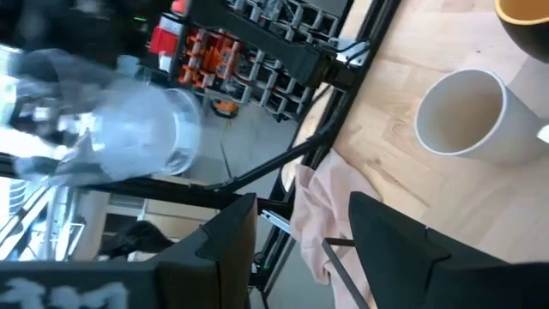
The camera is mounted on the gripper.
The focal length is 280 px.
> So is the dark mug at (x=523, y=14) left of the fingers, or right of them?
right
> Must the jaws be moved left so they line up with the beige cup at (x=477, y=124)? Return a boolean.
false
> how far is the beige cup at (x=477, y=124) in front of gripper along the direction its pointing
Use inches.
approximately 7.6 in
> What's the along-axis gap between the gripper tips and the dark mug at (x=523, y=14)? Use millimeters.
approximately 157 mm
